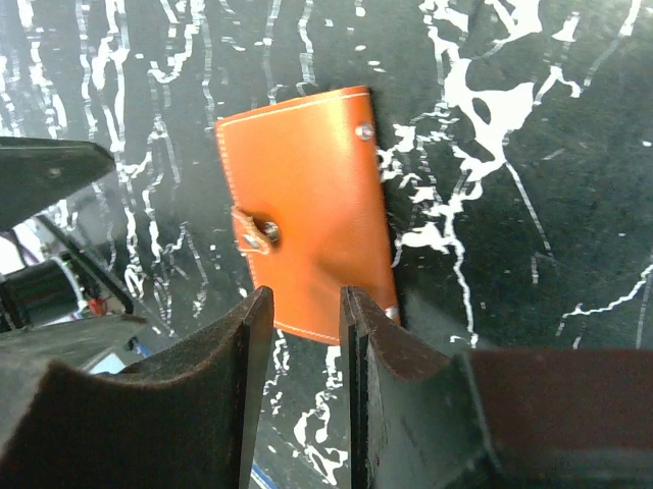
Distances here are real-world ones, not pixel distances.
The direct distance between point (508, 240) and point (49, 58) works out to 35.5 centimeters.
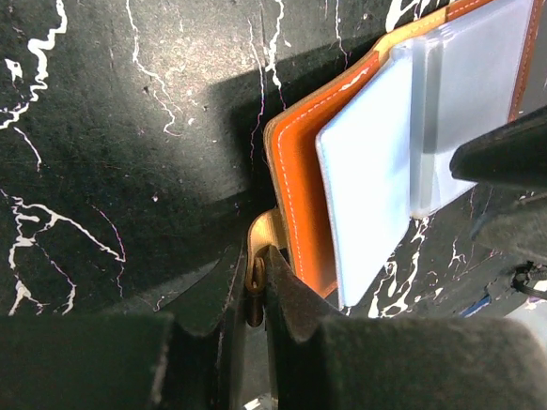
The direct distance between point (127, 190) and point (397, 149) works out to 10.6 centimeters.
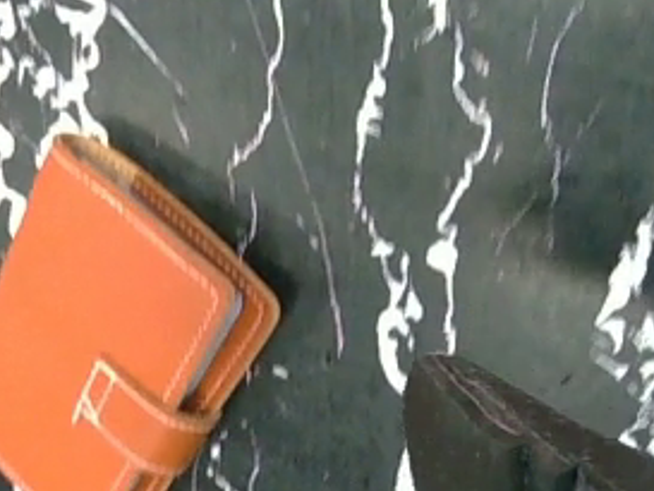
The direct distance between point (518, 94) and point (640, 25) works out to 2.7 centimeters.
